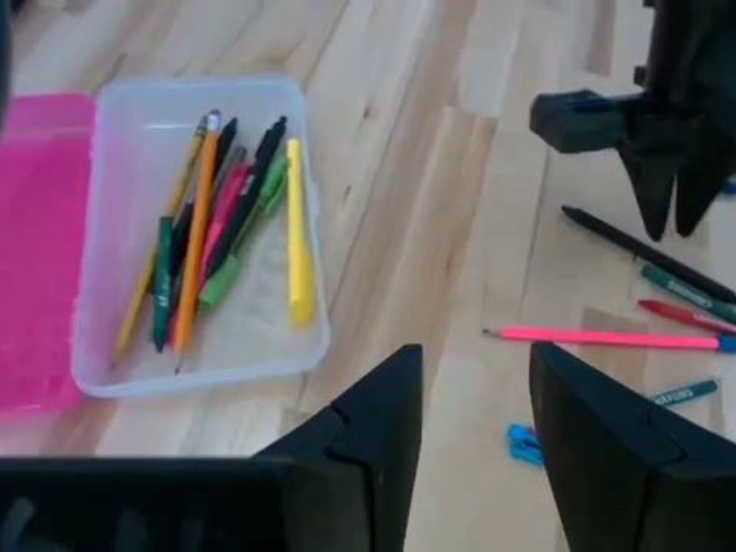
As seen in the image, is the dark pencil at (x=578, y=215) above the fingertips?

yes

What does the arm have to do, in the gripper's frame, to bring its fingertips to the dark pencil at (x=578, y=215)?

right by 0.096 meters; down by 0.025 meters; forward by 0.267 meters

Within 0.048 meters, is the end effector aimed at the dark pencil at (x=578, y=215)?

no

